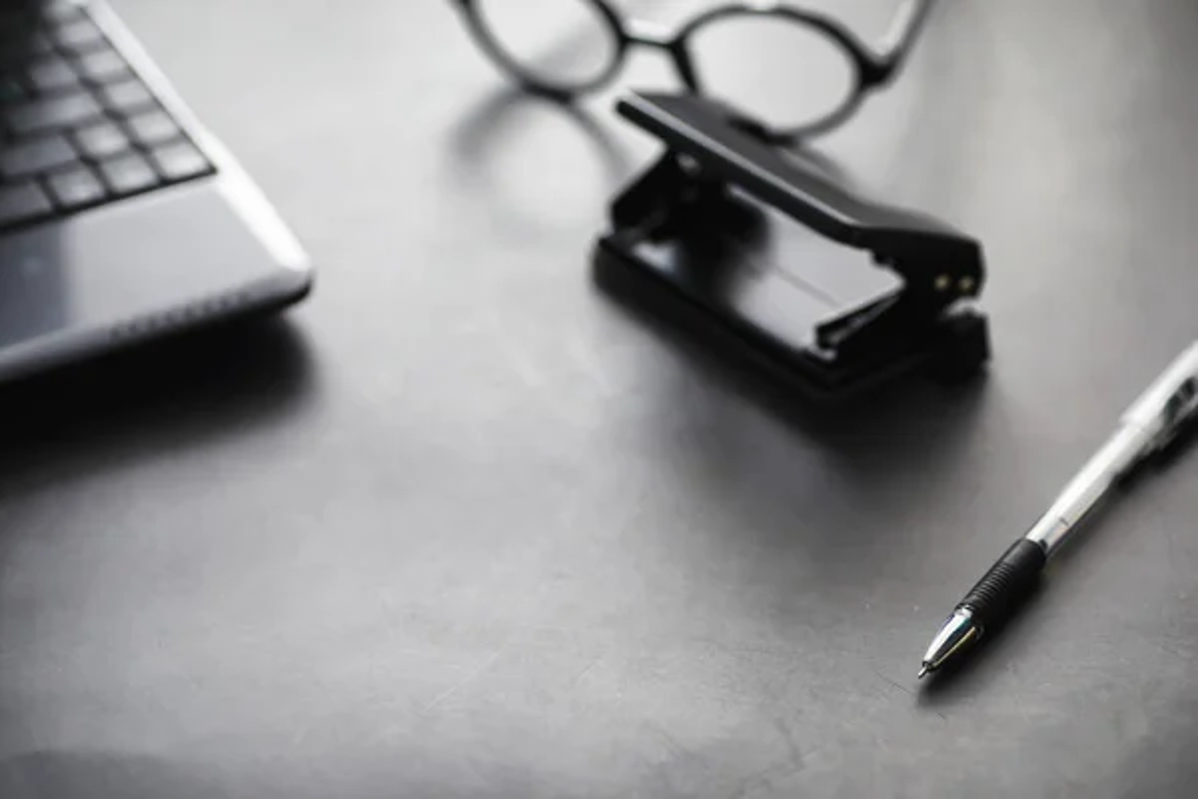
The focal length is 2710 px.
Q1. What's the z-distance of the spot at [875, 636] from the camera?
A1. 562 millimetres.

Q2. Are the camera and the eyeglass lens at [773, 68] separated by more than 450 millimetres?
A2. Yes.

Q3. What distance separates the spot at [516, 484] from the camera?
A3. 597 millimetres.

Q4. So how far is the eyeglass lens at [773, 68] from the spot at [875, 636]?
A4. 217 millimetres.

